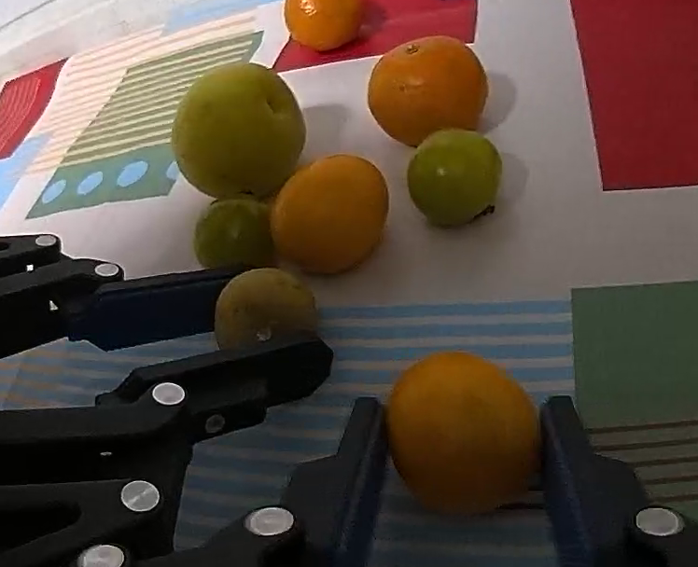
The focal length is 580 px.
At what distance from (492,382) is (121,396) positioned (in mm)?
78

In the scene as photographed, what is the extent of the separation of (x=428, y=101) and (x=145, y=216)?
12.7 cm

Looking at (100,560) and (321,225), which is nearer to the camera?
(100,560)

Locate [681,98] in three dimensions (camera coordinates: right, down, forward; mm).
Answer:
(119, -68, 177)

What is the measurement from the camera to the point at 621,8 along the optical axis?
0.735ft

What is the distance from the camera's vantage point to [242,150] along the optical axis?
185mm

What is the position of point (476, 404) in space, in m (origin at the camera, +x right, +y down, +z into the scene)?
(0.024, 0.023, 0.106)

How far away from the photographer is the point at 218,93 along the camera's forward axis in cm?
18.5

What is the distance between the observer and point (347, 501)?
88mm

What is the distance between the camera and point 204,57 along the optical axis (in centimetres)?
31.4

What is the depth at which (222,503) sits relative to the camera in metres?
0.140

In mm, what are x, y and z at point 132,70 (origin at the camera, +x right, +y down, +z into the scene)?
(-148, -135, 343)

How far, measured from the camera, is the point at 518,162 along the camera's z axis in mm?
182

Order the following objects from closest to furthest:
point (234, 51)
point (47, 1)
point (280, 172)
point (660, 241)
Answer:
1. point (660, 241)
2. point (280, 172)
3. point (234, 51)
4. point (47, 1)

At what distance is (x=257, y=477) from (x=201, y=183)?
4.15 inches

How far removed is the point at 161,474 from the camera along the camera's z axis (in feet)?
0.326

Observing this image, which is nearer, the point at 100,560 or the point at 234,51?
the point at 100,560

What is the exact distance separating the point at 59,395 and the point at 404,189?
141mm

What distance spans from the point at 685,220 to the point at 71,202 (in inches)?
10.52

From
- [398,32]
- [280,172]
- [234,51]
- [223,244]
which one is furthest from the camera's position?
[234,51]

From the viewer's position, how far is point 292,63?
0.912 feet

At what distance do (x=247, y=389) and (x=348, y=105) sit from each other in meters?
0.146

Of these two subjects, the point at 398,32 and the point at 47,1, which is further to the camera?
the point at 47,1
